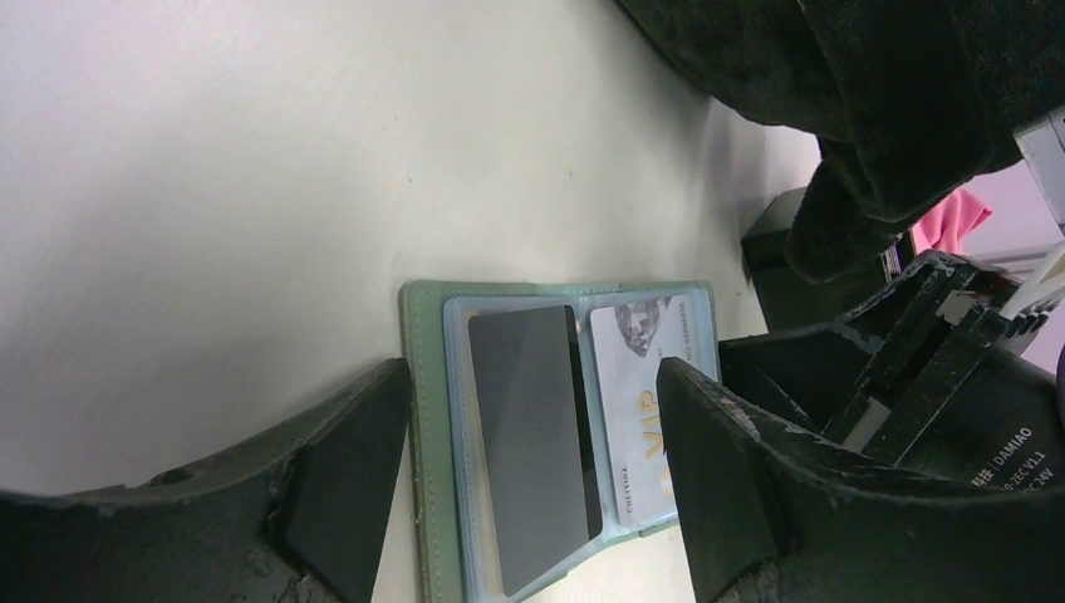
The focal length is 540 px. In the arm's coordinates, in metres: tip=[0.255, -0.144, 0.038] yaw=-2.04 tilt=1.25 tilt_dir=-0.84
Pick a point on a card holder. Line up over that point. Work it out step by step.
Card holder: pixel (460, 533)
Where the gripper would land: (475, 375)
Error right in the image ≈ -0.002 m
Error up in the image ≈ -0.046 m
Image right, in the arm's axes = (cos(yaw), sin(yaw)) = (cos(-2.04), sin(-2.04)) = (-0.452, -0.892)
Image up, in the arm's axes = (-sin(yaw), cos(yaw)) = (0.892, -0.452)
Move = error right · image right + error up · image up = -0.002 · (-0.452, -0.892) + (-0.046) · (0.892, -0.452) = (-0.040, 0.023) m
Goal = tip + move = (0.255, -0.144) + (-0.040, 0.023) = (0.215, -0.121) m
Length of the move = √((-0.040)² + 0.023²) = 0.046 m
Lined up before the move (within 0.02 m)? 0.046 ≥ 0.02, so no
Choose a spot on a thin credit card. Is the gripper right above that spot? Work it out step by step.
Thin credit card: pixel (523, 342)
Where the gripper would land: (475, 375)
Error right in the image ≈ 0.019 m
Error up in the image ≈ 0.012 m
Image right, in the arm's axes = (cos(yaw), sin(yaw)) = (cos(-2.04), sin(-2.04)) = (-0.452, -0.892)
Image up, in the arm's axes = (-sin(yaw), cos(yaw)) = (0.892, -0.452)
Move = error right · image right + error up · image up = 0.019 · (-0.452, -0.892) + 0.012 · (0.892, -0.452) = (0.002, -0.022) m
Goal = tip + move = (0.255, -0.144) + (0.002, -0.022) = (0.257, -0.166) m
Length of the move = √(0.002² + (-0.022)²) = 0.022 m
Lined up (within 0.02 m)? 0.022 ≥ 0.02, so no
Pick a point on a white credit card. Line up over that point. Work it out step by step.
White credit card: pixel (641, 332)
Where the gripper would land: (475, 375)
Error right in the image ≈ 0.080 m
Error up in the image ≈ 0.021 m
Image right, in the arm's axes = (cos(yaw), sin(yaw)) = (cos(-2.04), sin(-2.04)) = (-0.452, -0.892)
Image up, in the arm's axes = (-sin(yaw), cos(yaw)) = (0.892, -0.452)
Move = error right · image right + error up · image up = 0.080 · (-0.452, -0.892) + 0.021 · (0.892, -0.452) = (-0.017, -0.081) m
Goal = tip + move = (0.255, -0.144) + (-0.017, -0.081) = (0.238, -0.225) m
Length of the move = √((-0.017)² + (-0.081)²) = 0.083 m
Lined up before the move (within 0.02 m)? 0.083 ≥ 0.02, so no
